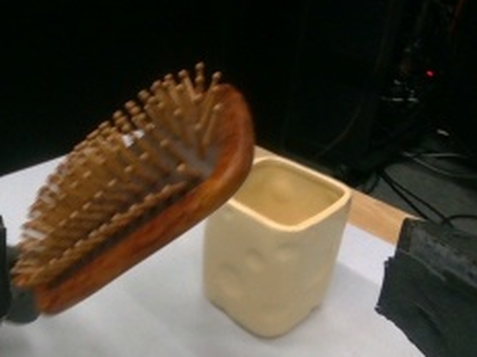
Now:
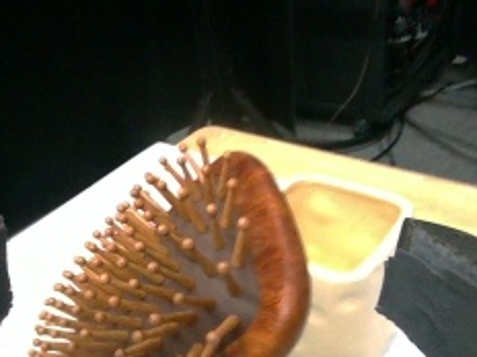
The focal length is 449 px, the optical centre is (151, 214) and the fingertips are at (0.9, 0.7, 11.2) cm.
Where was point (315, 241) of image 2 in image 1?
[270, 211]
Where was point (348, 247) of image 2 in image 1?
[294, 217]
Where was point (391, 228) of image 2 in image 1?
[331, 206]
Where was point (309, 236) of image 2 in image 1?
[266, 208]
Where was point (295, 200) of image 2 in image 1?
[260, 177]
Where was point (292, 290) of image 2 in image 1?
[240, 156]
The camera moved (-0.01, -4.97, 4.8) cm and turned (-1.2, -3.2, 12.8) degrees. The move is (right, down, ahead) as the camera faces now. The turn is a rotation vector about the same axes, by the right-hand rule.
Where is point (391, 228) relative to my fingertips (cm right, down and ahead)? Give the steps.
In image 1: (331, 206)
Lens distortion: small
Corrected for the turn = (331, 206) rotated by (1.2, 3.2, -12.8) degrees = (353, 153)
Shift in y = 153 - 228 = -75 px
Pixels from centre = 153 - 214 = -61 px
Depth = (focal length * move down - pixels from centre * move ahead) / shift = (449 * (-4.97) - (-61) * 4.8) / (-75) = (-2231.53 - (-292.8)) / (-75) = -1938.73 / (-75) = 25.8 cm
Right of the camera ≈ 13.9 cm
Down from the camera ≈ 0.8 cm
From the fingertips = (right, down, depth) - fingertips = (13.9, 0.8, 25.8) - (0.9, 0.7, 11.2) = (13.0, 0.1, 14.6) cm
Between the fingers? no
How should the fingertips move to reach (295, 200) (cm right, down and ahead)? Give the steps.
In image 1: (260, 177)
Lens distortion: small
Corrected for the turn = (260, 177) rotated by (1.2, 3.2, -12.8) degrees = (275, 140)
Shift in y = 140 - 200 = -60 px
Pixels from centre = 140 - 214 = -74 px
Depth = (focal length * move down - pixels from centre * move ahead) / shift = (449 * (-4.97) - (-74) * 4.8) / (-60) = (-2231.53 - (-355.2)) / (-60) = -1876.33 / (-60) = 31.3 cm
Right of the camera = (x - centre x) * depth / focal length = (295 - 151) * 31.3 / 449 = 10.0 cm
Down from the camera = (y - centre y) * depth / focal length = (200 - 214) * 31.3 / 449 = -1.0 cm
From the fingertips = (right, down, depth) - fingertips = (10.0, -1.0, 31.3) - (0.9, 0.7, 11.2) = (9.1, -1.7, 20.1) cm
Between the fingers? no
